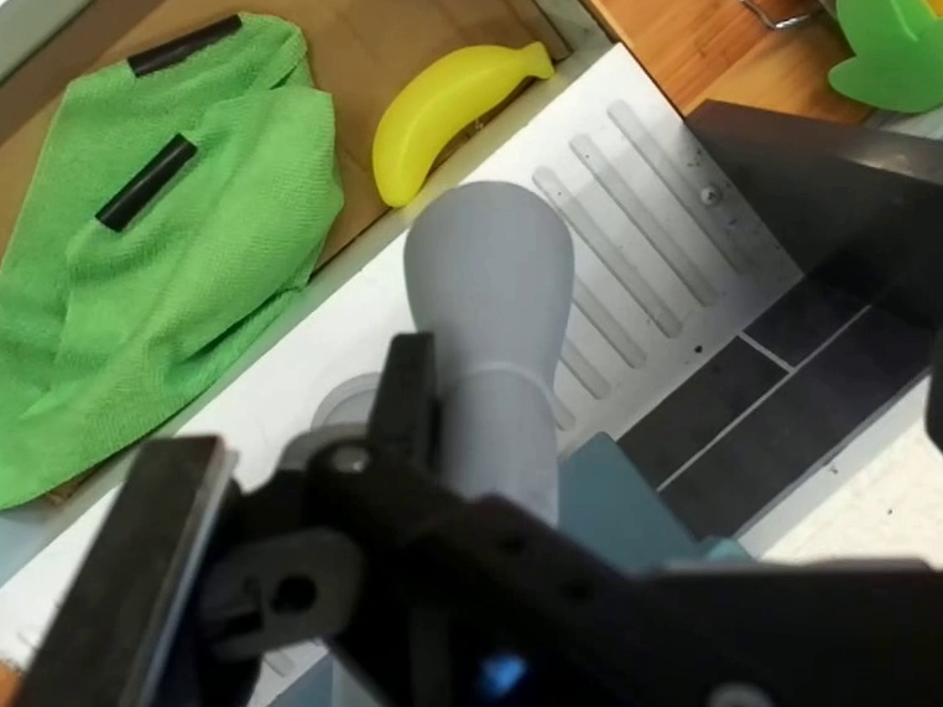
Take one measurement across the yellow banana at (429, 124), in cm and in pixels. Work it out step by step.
Real span ≈ 8.6 cm
Edges: (372, 176), (516, 47)
Apparent span = √((516 - 372)² + (176 - 47)²) = 193 px
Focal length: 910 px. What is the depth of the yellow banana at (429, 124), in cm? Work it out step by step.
Depth = focal length · real span / apparent span = 910 · 8.6 / 193 = 40.5 cm
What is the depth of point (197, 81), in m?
0.39
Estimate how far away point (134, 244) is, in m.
0.40
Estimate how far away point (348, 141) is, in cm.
42.2
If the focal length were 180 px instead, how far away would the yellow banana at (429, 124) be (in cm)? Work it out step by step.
Depth = focal length · real span / apparent span = 180 · 8.6 / 193 = 8.0 cm
